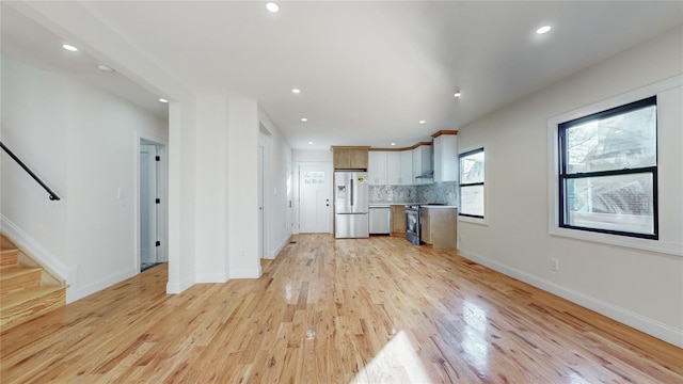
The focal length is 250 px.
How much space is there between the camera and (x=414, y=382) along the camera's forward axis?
4.95ft

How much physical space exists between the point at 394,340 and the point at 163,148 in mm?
4514

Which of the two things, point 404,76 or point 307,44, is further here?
point 404,76

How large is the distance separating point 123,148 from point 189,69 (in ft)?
5.55

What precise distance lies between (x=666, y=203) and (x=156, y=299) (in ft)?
15.8

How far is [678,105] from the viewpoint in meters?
1.90

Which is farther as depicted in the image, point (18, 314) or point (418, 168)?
point (418, 168)

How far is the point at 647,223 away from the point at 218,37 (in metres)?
3.97

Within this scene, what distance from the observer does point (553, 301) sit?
2.67 metres

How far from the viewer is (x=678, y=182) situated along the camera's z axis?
6.26 ft

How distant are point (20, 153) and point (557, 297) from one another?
5.95 meters

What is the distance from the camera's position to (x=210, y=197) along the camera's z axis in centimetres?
330

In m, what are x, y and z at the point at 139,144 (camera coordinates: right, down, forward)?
(-2.93, -0.69, 3.59)

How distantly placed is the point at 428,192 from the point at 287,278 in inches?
184

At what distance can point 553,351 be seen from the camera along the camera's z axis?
5.91 ft

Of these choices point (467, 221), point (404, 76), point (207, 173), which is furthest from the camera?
point (467, 221)

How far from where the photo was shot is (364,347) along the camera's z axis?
1.86m

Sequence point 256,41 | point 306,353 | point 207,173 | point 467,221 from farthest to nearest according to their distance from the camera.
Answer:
1. point 467,221
2. point 207,173
3. point 256,41
4. point 306,353

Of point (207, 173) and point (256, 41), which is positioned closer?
point (256, 41)

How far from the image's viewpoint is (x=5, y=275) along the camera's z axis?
2303mm

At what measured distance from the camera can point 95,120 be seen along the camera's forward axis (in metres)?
2.97

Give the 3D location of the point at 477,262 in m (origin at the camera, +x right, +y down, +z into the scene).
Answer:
(2.30, 1.20, 4.19)

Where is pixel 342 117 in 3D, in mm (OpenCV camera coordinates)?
(9, -1254, 4191)
